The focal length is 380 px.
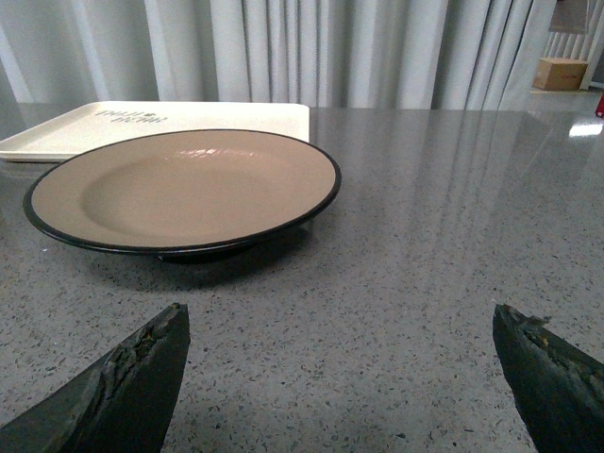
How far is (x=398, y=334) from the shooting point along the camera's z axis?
0.211m

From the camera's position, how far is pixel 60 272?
254 millimetres

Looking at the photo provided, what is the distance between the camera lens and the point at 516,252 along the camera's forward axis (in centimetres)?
28.8

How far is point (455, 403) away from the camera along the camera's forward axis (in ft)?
0.570

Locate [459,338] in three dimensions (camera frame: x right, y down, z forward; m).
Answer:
(0.087, 0.060, 0.209)

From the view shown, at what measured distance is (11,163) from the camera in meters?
0.431

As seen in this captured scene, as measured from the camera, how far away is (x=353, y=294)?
0.788ft

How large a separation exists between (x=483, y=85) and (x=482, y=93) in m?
0.016

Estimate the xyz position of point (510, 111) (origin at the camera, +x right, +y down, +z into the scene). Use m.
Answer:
(0.390, -0.224, 0.700)

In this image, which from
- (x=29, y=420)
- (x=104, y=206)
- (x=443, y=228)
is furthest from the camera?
(x=443, y=228)

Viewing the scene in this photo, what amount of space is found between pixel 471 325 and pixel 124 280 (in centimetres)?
21.9

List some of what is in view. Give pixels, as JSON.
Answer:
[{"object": "cardboard box", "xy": [559, 72]}]

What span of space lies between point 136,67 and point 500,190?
663 mm

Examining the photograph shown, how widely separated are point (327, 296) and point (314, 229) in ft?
0.278

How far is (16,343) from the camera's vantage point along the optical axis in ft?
0.657

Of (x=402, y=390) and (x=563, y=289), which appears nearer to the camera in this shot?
(x=402, y=390)

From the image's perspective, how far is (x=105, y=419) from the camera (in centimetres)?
6.6

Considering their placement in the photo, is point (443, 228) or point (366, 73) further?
point (366, 73)
